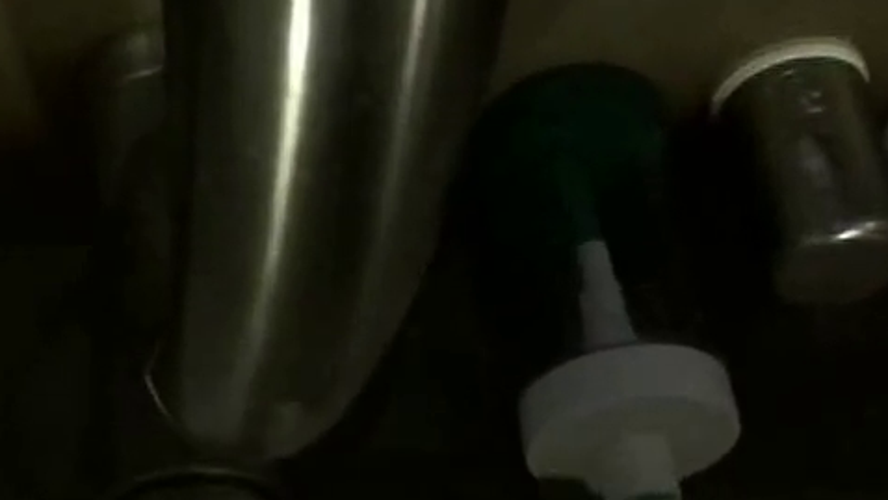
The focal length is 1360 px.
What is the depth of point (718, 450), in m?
0.373
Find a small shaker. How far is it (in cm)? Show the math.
Position in the image: (786, 101)
Edge pixels: (778, 45), (840, 304)
Apparent span = √((840 - 778)² + (304 - 45)²) = 266 px
Real span ≈ 7.9 cm
Depth = focal length × real span / apparent span = 1360 × 7.9 / 266 = 40.4 cm
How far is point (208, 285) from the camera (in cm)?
18.1
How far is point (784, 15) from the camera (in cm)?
39.2
